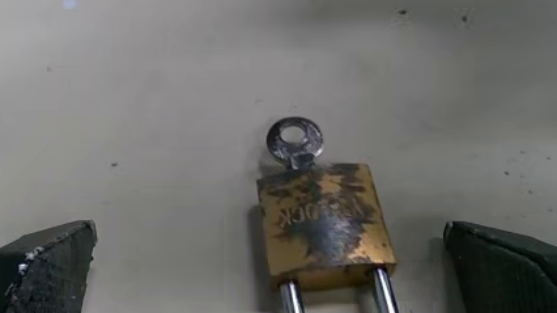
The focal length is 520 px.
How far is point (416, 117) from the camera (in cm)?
11.4
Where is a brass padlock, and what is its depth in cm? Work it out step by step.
Position in the image: (326, 236)
Edges: (268, 262), (386, 230)
Apparent size = √((386 − 268)² + (262 − 230)²) = 122 px
Physical size ≈ 2.2 cm
Depth = focal length × physical size / apparent size = 520 × 2.2 / 122 = 9.4 cm
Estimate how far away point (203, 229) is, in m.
0.106
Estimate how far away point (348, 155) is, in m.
0.111
